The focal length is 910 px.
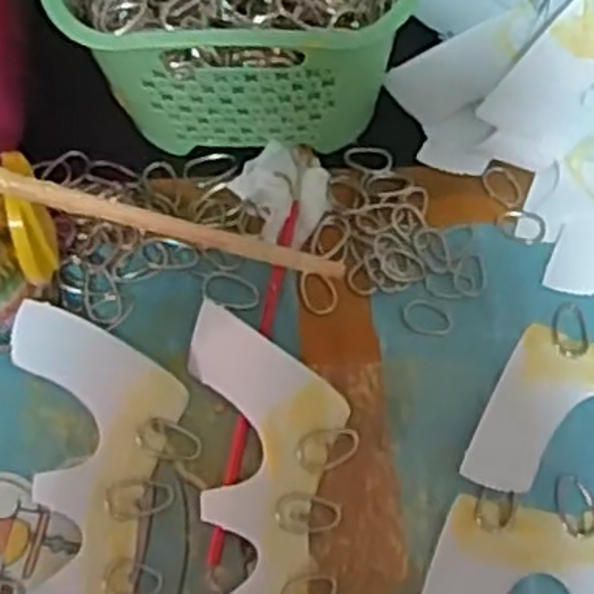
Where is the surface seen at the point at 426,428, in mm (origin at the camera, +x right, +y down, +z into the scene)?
(70, 71, 484)

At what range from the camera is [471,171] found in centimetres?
55.7

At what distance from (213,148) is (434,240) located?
14.2 cm

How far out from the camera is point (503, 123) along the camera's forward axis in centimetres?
52.1

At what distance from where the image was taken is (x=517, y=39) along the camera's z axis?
53.6 cm

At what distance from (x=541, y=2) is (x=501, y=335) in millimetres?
197

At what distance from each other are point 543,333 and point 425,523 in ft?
0.416

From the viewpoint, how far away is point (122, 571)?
0.458 m

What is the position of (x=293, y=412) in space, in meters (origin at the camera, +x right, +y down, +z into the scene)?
(-0.001, 0.061, 0.477)

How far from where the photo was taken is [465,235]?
0.532 metres

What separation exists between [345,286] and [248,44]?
0.144 meters

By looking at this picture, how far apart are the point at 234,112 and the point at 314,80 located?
0.054m

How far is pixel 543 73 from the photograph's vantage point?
1.650 ft

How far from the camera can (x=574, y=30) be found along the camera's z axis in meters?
0.495

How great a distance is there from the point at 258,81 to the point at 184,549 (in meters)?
0.245

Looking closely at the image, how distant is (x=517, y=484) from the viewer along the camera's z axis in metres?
0.471

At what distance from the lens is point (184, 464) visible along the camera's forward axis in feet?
1.595

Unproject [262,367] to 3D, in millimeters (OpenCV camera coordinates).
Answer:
(-18, 39, 495)

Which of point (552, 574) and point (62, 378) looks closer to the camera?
point (552, 574)
